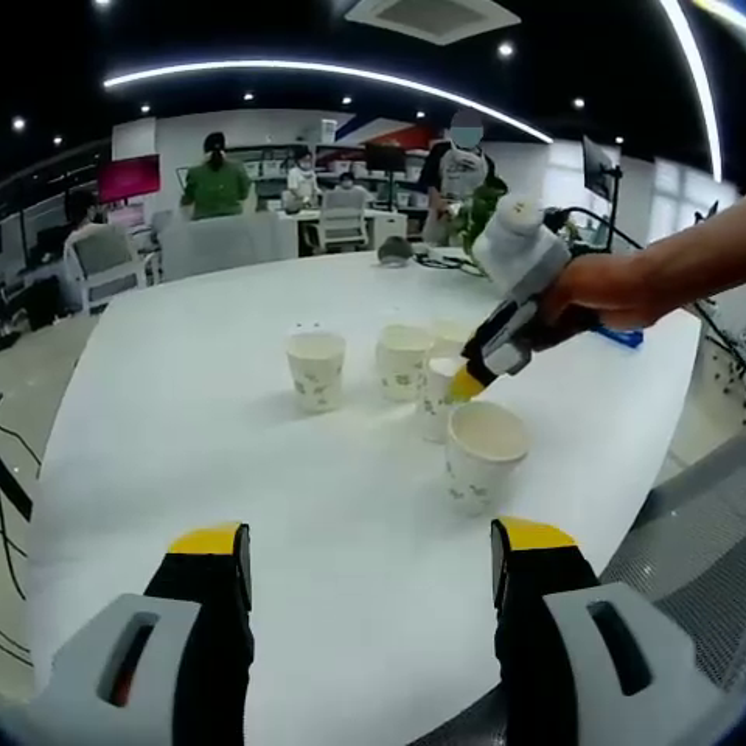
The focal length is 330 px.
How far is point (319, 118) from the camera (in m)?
3.643
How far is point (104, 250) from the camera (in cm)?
132.7
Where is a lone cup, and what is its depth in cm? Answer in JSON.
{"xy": [485, 454], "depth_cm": 26.3}
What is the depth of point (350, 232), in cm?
272.6
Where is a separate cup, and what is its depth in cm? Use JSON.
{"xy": [316, 367], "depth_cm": 37.3}
